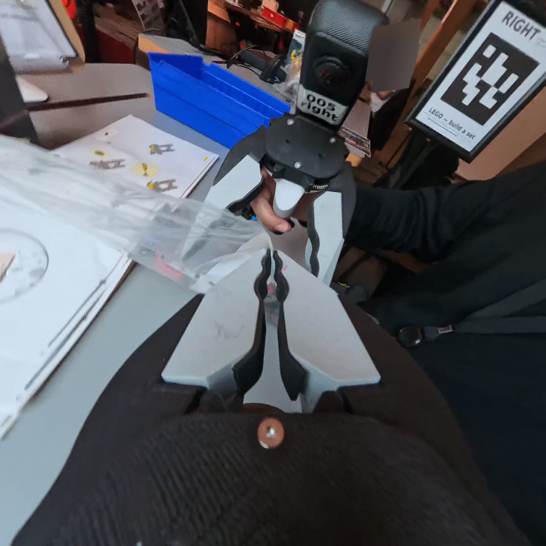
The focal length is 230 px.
(1) i need the depth for the spot at pixel <113, 301>
In cm, please. Reply in plain English.
Solution: Along the camera's viewing axis, the spot at pixel <113, 301> is 24.2 cm out.
(2) The worktop seen at <74, 369> is how far from the camera, in cm? Reply in plain English.
Solution: From the look of it, the worktop seen at <74, 369> is 19.5 cm from the camera.
(3) Find the real distance, not the image one, between the worktop seen at <74, 369> and the spot at pixel <295, 318>. In cm, please. Reply in plain English.
Solution: The straight-line distance between the worktop seen at <74, 369> and the spot at pixel <295, 318> is 22.0 cm.
